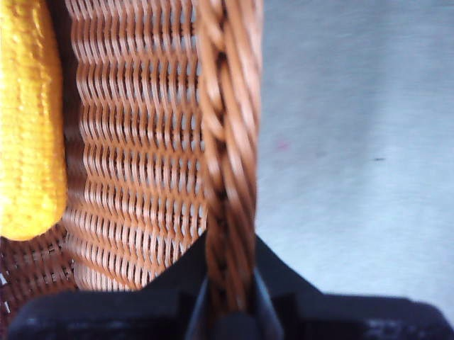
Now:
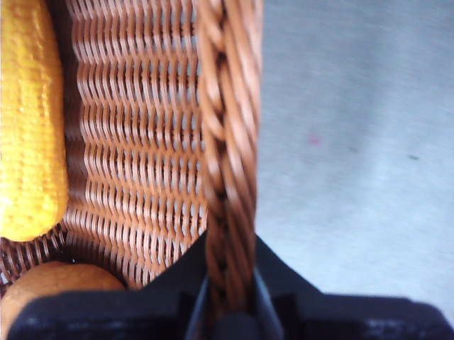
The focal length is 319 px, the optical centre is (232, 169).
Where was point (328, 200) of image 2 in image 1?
[300, 205]
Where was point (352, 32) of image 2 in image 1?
[314, 40]
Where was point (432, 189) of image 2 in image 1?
[401, 190]
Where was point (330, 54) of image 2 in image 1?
[294, 62]
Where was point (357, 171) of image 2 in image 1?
[326, 174]
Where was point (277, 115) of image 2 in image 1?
hidden
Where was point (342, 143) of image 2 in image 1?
[311, 148]
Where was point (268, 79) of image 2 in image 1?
hidden
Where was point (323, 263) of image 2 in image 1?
[298, 266]
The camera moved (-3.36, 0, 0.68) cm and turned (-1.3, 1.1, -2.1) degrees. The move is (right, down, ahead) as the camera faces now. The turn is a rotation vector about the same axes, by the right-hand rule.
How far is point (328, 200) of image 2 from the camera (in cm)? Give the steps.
Same point in image 1: (300, 205)
Lens distortion: small
With the camera's turn undone = (300, 205) rotated by (1.3, -1.1, 2.1) degrees = (292, 200)
Disparity in x = 292 − 328 = -36 px
Pixels from centre = 292 − 232 = 60 px
Depth = (focal length × move right − pixels from centre × move ahead) ÷ disparity = (319 × (-3.36) − 60 × 0.68) ÷ (-36) = (-1071.84 − 40.8) ÷ (-36) = -1112.64 ÷ (-36) = 30.9 cm
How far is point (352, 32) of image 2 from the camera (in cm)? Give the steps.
Same point in image 1: (314, 40)
Lens distortion: small
With the camera's turn undone = (314, 40) rotated by (1.3, -1.1, 2.1) degrees = (313, 35)
Disparity in x = 313 − 352 = -39 px
Pixels from centre = 313 − 232 = 81 px
Depth = (focal length × move right − pixels from centre × move ahead) ÷ disparity = (319 × (-3.36) − 81 × 0.68) ÷ (-39) = (-1071.84 − 55.08) ÷ (-39) = -1126.92 ÷ (-39) = 28.9 cm
